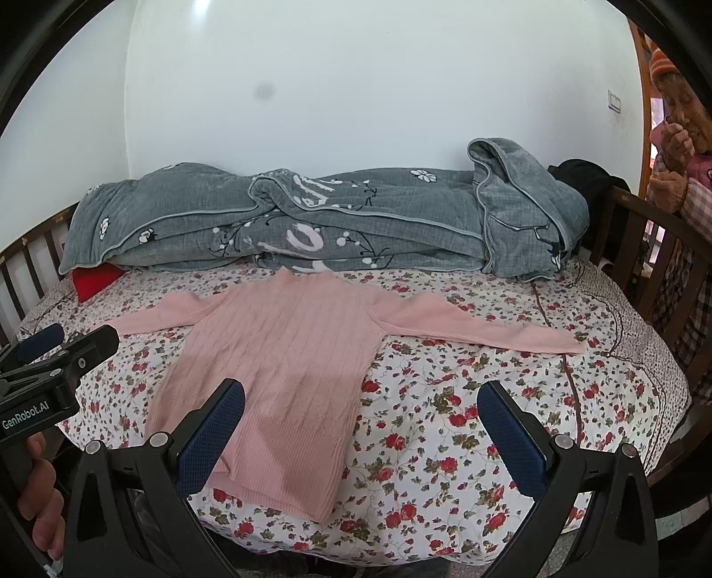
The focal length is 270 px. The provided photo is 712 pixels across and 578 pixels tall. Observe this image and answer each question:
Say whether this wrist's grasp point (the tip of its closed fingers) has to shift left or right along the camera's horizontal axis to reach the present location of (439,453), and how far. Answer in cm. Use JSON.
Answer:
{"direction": "right", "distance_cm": 9.0}

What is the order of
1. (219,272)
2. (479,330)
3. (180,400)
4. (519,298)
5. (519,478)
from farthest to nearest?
(219,272) → (519,298) → (479,330) → (180,400) → (519,478)

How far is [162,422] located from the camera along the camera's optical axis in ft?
0.989

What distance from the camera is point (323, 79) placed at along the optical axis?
2.309ft

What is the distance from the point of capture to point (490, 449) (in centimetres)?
27.2

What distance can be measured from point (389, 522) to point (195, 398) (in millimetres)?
313

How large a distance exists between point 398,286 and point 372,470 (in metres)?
0.420

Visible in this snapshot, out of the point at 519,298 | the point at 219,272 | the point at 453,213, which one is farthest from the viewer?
the point at 219,272

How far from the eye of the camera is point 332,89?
0.726 meters

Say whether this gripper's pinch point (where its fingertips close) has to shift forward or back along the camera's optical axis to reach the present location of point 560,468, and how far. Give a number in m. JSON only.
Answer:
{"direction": "back", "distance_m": 0.079}

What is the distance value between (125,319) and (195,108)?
2.790ft

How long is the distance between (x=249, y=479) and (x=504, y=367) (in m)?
0.391

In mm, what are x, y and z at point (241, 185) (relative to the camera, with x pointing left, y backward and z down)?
(357, -709, -351)

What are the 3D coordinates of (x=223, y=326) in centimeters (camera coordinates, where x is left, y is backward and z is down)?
(27.1, -49.0, 4.6)

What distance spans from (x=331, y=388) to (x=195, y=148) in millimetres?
1072

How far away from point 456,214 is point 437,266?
0.142 metres

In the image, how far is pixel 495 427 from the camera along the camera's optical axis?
0.088 metres

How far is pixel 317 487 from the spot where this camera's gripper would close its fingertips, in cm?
22.1

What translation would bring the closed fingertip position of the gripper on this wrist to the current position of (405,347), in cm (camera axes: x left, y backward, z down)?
(-7.0, -30.9, 3.5)

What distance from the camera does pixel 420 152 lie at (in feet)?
2.739

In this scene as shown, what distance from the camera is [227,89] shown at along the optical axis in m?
0.705

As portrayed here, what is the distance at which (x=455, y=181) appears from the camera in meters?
0.802

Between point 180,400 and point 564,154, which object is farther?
point 564,154

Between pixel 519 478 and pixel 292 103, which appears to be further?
pixel 292 103

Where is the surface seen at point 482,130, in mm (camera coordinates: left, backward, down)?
(-432, -768, -619)

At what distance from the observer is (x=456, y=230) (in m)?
0.623
